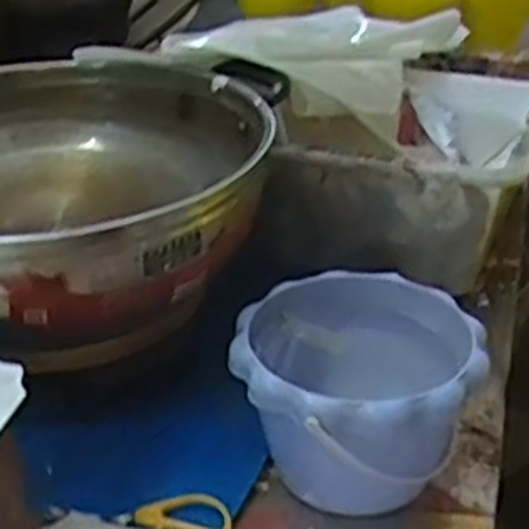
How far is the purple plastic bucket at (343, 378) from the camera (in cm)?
63.9
